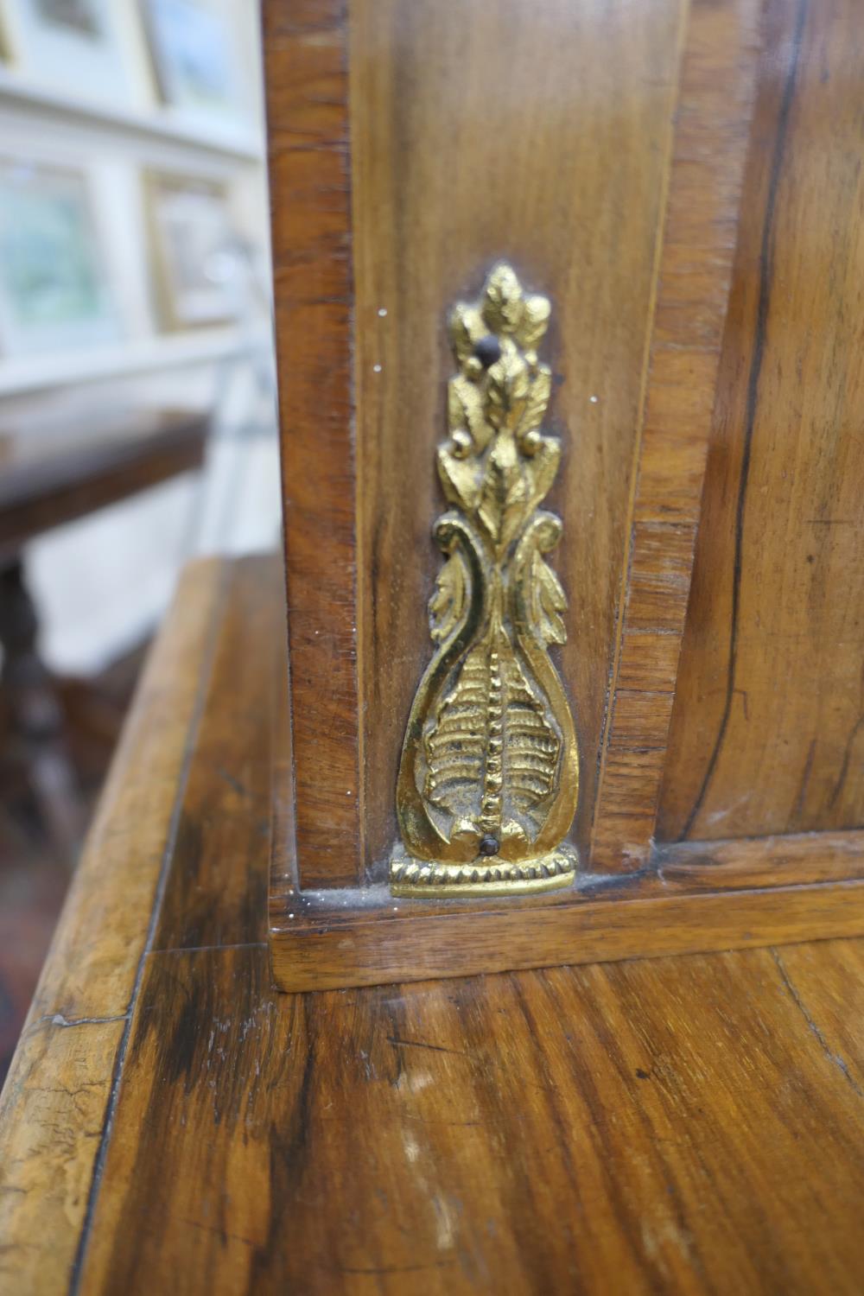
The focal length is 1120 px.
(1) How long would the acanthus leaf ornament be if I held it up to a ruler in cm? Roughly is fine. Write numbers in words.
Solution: eleven centimetres
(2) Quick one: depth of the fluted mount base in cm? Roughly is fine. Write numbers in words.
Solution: twenty-one centimetres
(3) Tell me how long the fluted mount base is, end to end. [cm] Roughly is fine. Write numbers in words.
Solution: three centimetres
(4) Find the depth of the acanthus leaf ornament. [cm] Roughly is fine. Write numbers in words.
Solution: nineteen centimetres
